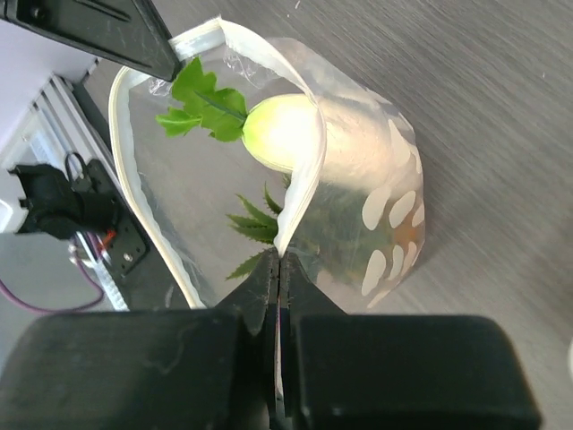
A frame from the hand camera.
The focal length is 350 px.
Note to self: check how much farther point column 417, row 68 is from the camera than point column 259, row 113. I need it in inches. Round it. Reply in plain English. Depth difference is 7 inches.
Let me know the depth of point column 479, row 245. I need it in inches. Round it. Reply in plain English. 14 inches, roughly.
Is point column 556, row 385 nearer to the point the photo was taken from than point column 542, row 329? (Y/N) Y
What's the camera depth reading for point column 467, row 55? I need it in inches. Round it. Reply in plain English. 14 inches or so.
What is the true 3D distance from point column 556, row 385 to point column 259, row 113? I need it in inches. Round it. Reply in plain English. I get 8 inches.
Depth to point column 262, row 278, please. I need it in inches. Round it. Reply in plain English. 4 inches from the camera.
